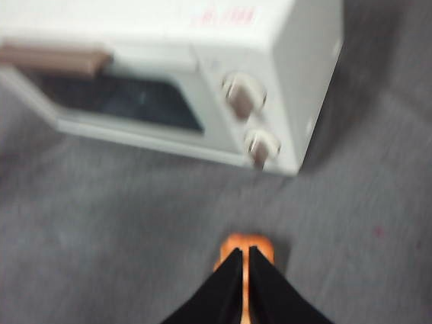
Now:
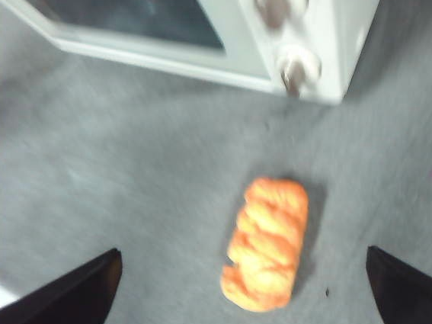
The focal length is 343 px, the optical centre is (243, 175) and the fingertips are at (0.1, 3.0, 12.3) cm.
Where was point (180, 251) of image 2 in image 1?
[160, 304]
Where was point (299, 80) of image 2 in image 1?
[263, 155]
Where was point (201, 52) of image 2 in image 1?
[184, 133]
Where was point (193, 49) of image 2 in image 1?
[177, 131]
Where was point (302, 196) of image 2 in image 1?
[268, 249]
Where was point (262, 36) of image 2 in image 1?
[233, 122]
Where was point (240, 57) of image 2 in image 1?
[216, 137]
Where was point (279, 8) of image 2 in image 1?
[245, 103]
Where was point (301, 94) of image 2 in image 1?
[265, 166]
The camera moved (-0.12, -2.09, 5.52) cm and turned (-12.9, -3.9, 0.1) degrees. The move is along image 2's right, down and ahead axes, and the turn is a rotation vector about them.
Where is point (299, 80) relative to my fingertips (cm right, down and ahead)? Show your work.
Match in image 1: (263, 155)
Lens distortion: small
Corrected for the turn = (263, 155) rotated by (12.9, 3.9, -0.1) degrees = (288, 75)
Shift in x = 288 - 299 = -11 px
Pixels from centre = 288 - 243 = 45 px
Depth = (focal length * move right - pixels from centre * move ahead) / shift = (343 * (-0.12) - 45 * 5.52) / (-11) = (-41.16 - 248.4) / (-11) = -289.56 / (-11) = 26.3 cm
Right of the camera = (x - centre x) * depth / focal length = (299 - 243) * 26.3 / 343 = 4.3 cm
Down from the camera = (y - centre y) * depth / focal length = (80 - 175) * 26.3 / 343 = -7.3 cm
Offset = (right, down, depth) - fingertips = (4.3, -7.3, 26.3) - (0.1, 3.0, 12.3) = (4.2, -10.3, 14.0) cm
Would the fingertips close on that exact spot? no
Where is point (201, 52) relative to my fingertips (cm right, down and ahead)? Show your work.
Match in image 1: (184, 133)
Lens distortion: small
Corrected for the turn = (184, 133) rotated by (12.9, 3.9, -0.1) degrees = (205, 52)
Shift in x = 205 - 201 = 4 px, too small to triangulate
Estimated depth: about 32.4 cm
Right of the camera = (x - centre x) * depth / focal length = (201 - 243) * 32.4 / 343 = -4.0 cm
Down from the camera = (y - centre y) * depth / focal length = (52 - 175) * 32.4 / 343 = -11.6 cm
Offset = (right, down, depth) - fingertips = (-4.0, -11.6, 32.4) - (0.1, 3.0, 12.3) = (-4.1, -14.6, 20.1) cm
Would the fingertips close on that exact spot? no
